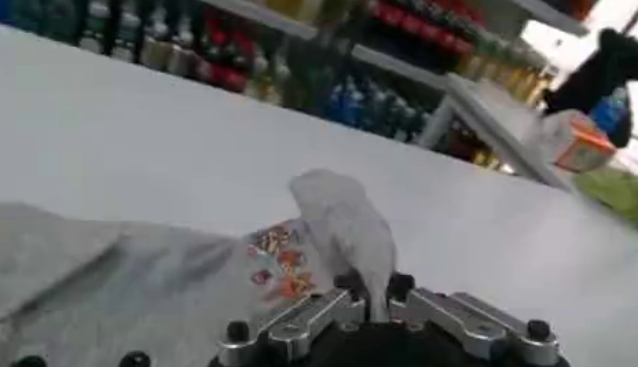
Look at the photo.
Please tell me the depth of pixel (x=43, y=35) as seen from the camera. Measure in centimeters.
114.0 cm
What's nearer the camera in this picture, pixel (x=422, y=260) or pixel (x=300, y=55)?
Pixel (x=422, y=260)
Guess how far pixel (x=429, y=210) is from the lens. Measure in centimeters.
53.2 cm
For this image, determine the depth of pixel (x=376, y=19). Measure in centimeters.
136.0 cm
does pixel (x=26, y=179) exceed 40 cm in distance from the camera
No
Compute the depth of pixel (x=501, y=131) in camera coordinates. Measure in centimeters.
111.5 cm
